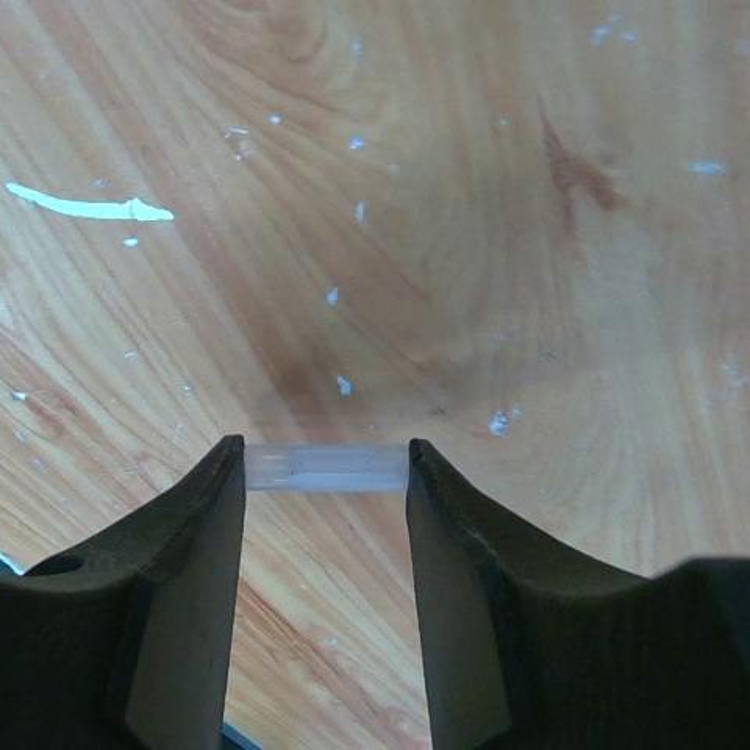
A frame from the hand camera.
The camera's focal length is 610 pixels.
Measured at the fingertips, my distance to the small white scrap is 7.3 cm.
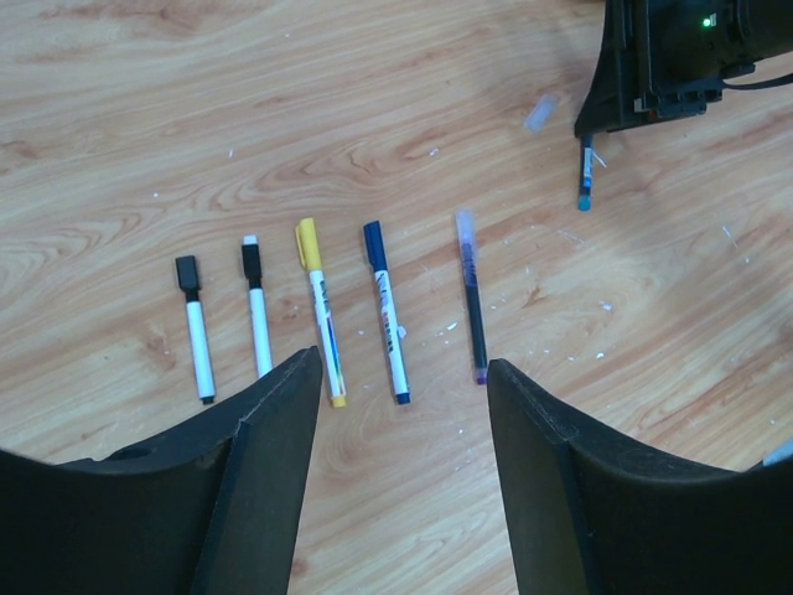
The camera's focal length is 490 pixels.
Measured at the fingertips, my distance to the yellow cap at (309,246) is 22.9 cm.
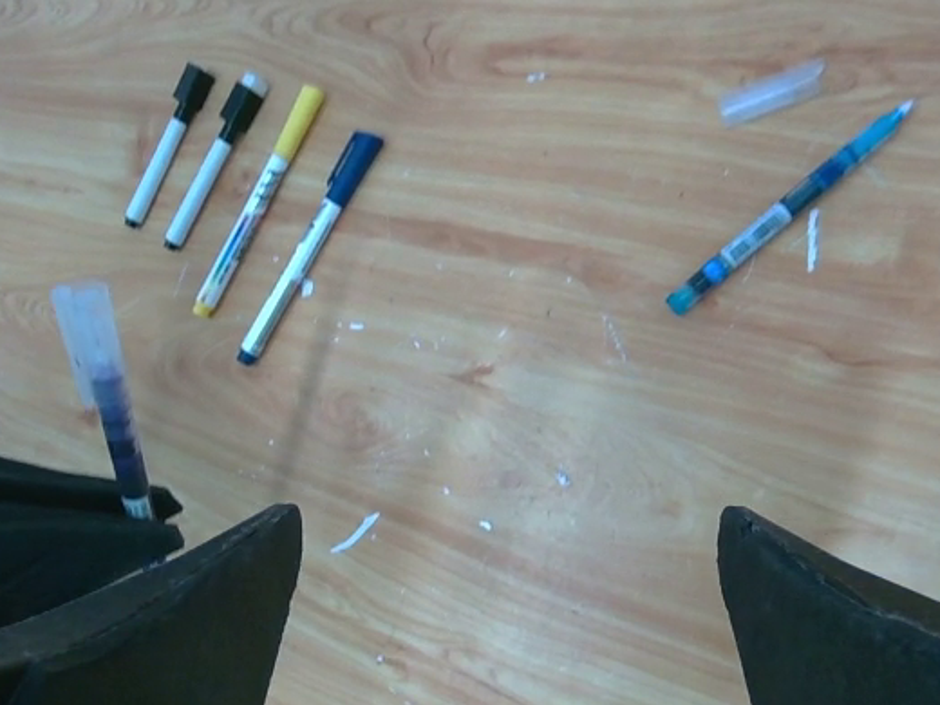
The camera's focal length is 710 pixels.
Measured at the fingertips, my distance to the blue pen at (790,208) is 20.9 cm.
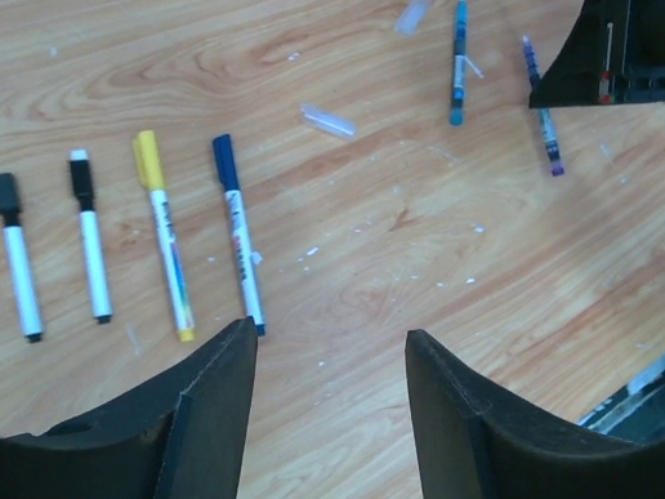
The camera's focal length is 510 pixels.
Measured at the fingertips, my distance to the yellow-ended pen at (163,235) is 20.8 cm.
